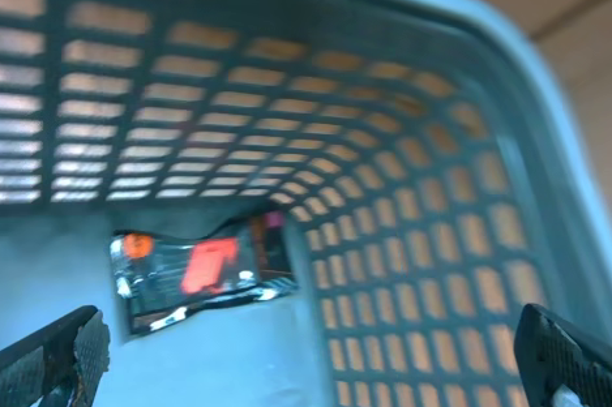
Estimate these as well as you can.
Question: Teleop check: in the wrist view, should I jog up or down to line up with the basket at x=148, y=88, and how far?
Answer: 22 mm up

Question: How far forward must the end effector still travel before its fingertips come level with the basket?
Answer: 132 mm

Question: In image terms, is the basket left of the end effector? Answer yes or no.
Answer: yes

